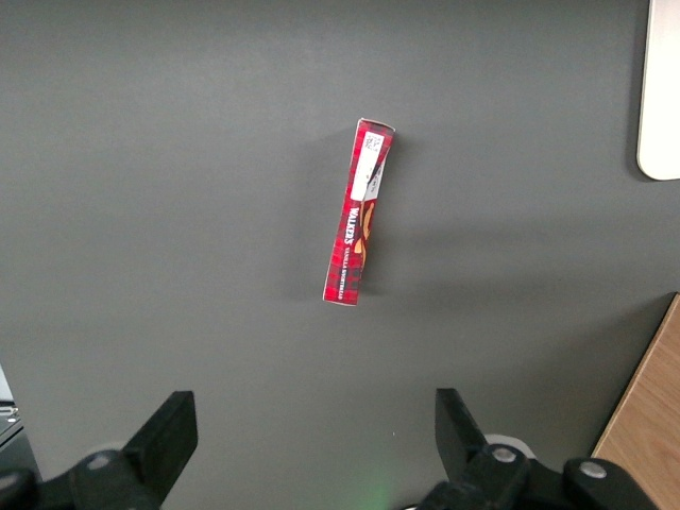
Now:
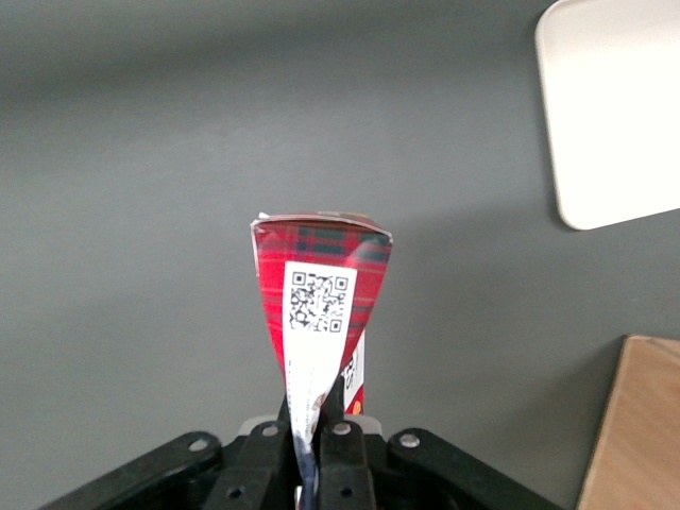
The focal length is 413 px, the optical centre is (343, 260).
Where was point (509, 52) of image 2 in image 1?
out of view
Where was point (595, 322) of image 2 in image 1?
[648, 275]
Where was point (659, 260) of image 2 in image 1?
out of view
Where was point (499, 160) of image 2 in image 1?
[586, 99]
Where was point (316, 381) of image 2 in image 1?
moved
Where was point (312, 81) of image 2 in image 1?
out of view
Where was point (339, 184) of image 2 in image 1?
[425, 103]
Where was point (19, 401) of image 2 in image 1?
[98, 271]
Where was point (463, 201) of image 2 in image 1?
[542, 136]
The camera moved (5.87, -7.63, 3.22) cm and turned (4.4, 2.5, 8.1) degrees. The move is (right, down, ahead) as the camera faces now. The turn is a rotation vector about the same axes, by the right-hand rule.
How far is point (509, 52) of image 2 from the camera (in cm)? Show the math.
Match in image 1: out of view, so can't triangulate
Estimated depth ≈ 47.2 cm
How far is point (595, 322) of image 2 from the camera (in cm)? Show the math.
Match in image 1: (648, 275)
Lens distortion: small
Without the rotation = (648, 275) rotated by (-4.4, -2.5, -8.1) degrees = (623, 265)
Shift in y = 265 - 322 = -57 px
Pixels from centre = 265 - 260 = 5 px
Depth = (focal length × move down - pixels from centre × move ahead) / shift = (413 × (-7.63) - 5 × 3.22) / (-57) = (-3151.19 - 16.1) / (-57) = -3167.29 / (-57) = 55.6 cm
